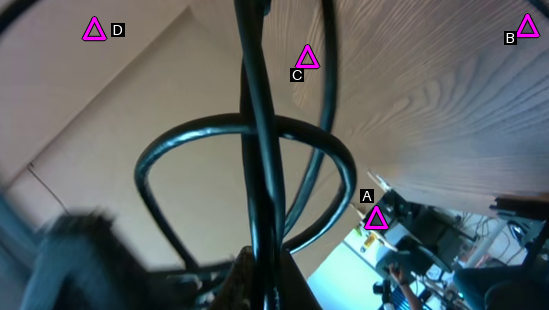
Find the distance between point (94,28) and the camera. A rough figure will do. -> 66 cm from the camera.
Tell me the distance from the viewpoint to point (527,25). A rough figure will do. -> Roughly 20 cm.
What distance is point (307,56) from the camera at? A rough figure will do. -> I'd estimate 51 cm.
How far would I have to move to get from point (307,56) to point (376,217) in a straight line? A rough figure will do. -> Estimated: 342 cm.
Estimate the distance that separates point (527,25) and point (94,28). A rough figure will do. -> 77 cm or so.
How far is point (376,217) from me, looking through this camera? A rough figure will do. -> Depth: 359 cm.
